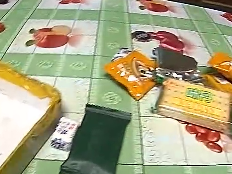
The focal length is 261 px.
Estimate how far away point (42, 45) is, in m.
0.406
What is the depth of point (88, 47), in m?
0.407
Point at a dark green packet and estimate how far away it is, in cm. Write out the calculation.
Pixel: (97, 145)
Edge pixels: (72, 139), (121, 151)
Span in the image = √((121 − 72)² + (151 − 139)²) = 50 px
Actual span ≈ 5.0 cm
Depth = focal length × actual span ÷ span in the image = 261 × 5.0 ÷ 50 = 26.1 cm
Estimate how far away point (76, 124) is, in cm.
27.0
